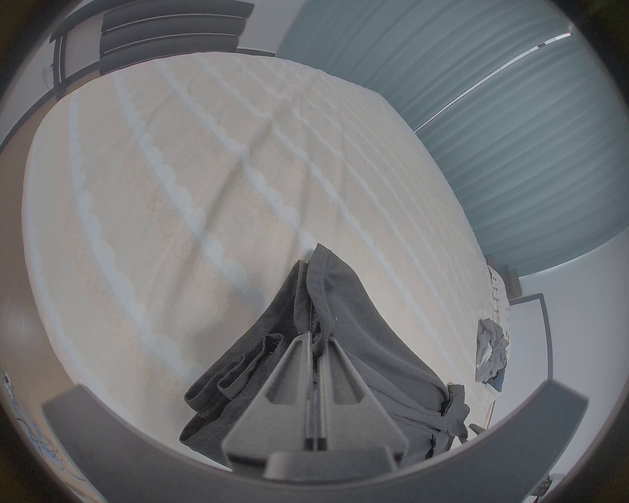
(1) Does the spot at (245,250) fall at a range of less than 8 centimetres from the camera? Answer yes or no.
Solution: No.
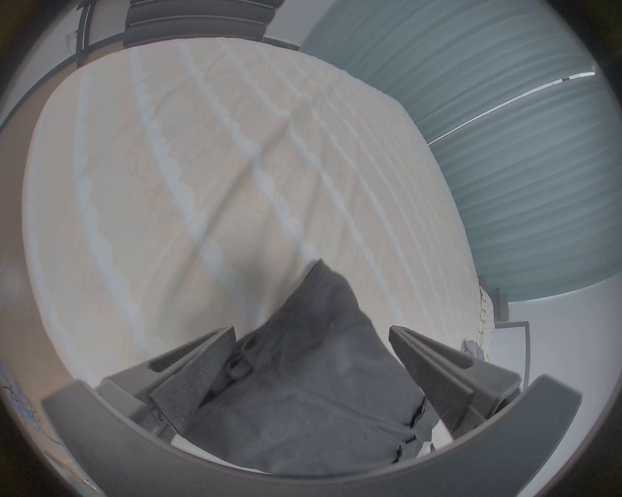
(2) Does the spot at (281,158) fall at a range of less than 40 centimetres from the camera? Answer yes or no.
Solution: Yes.
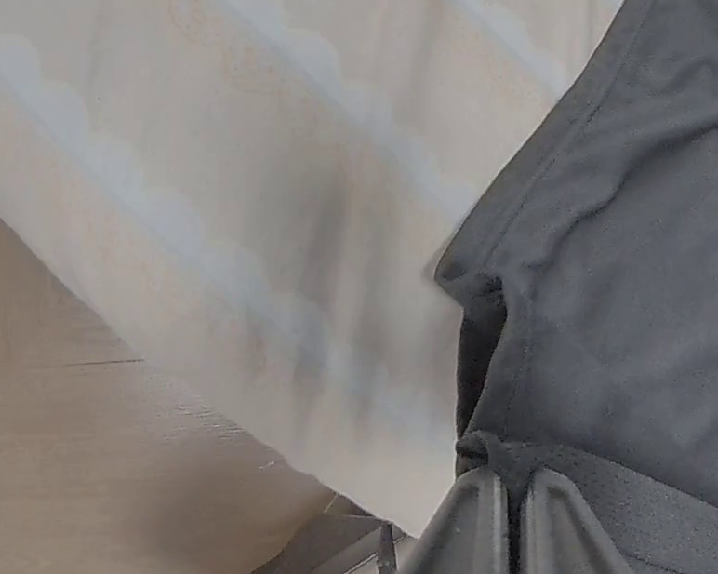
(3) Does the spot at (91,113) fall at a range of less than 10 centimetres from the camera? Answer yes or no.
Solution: No.
